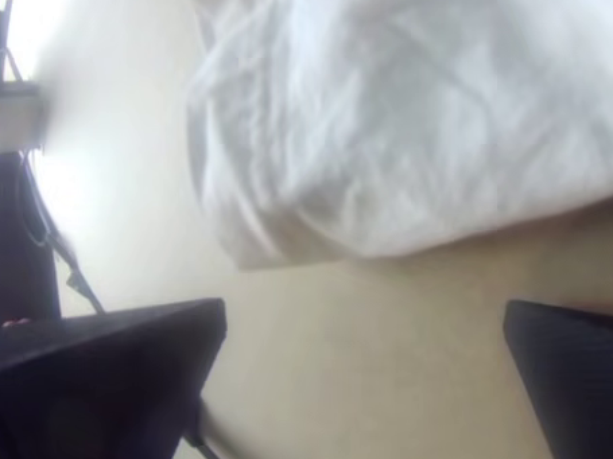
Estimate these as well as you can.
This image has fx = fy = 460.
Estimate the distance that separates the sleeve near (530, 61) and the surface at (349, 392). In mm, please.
~131 mm

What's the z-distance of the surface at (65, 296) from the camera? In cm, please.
The camera is 43.1 cm from the surface at (65, 296).

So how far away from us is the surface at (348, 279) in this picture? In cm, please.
The camera is 15.8 cm from the surface at (348, 279).

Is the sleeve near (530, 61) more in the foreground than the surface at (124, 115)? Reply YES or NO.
YES

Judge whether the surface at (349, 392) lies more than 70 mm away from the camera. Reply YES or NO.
YES

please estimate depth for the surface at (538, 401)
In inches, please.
I'd say 3.5 in.

